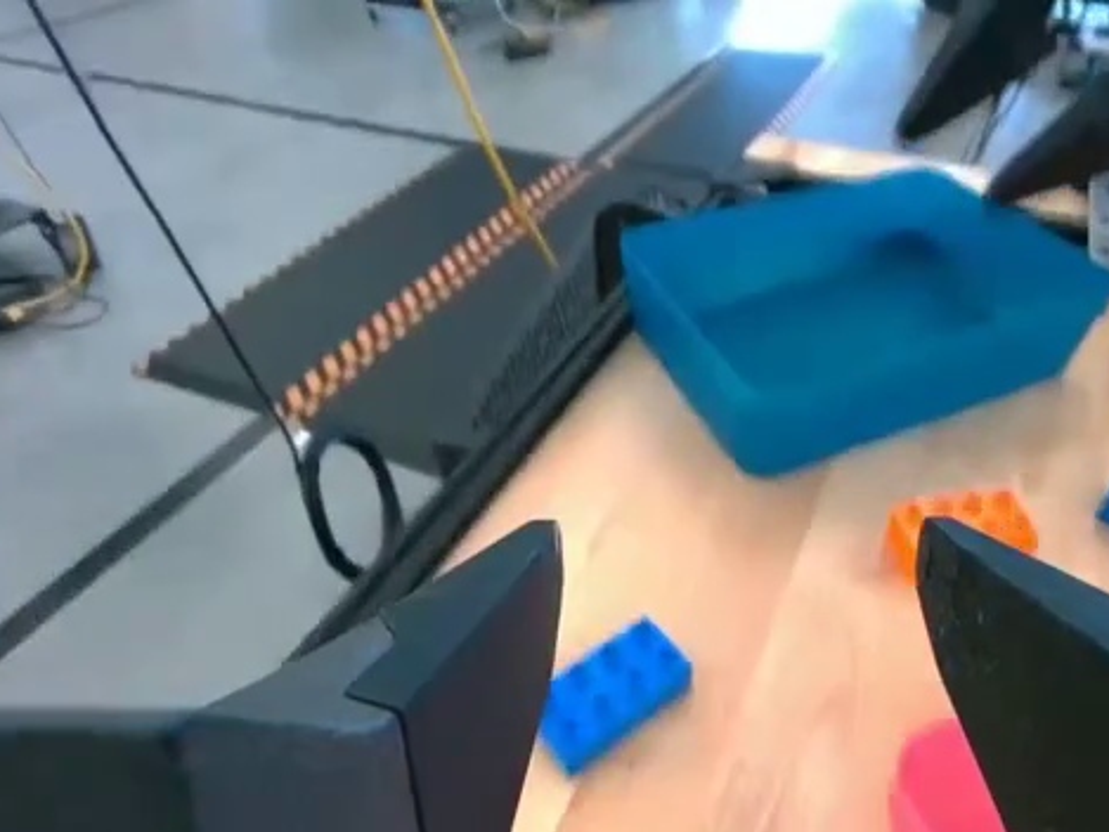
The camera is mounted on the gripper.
How long is the blue block located at (630, 677) in mm?
=> Looks like 63 millimeters.
How wide should I open the fingers to get around the blue block located at (630, 677) in mm?
=> About 34 millimeters.
